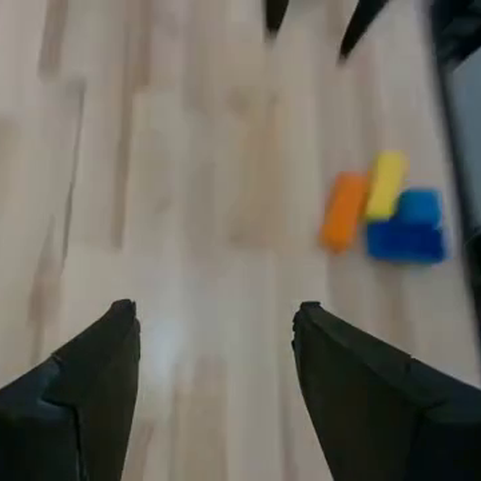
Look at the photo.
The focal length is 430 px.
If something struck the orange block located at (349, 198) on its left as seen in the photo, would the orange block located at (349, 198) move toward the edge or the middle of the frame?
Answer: The edge
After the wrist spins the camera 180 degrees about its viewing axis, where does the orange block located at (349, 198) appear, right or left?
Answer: Left
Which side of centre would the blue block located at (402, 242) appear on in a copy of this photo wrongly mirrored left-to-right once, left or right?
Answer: Left
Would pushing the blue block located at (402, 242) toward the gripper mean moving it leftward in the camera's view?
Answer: Yes
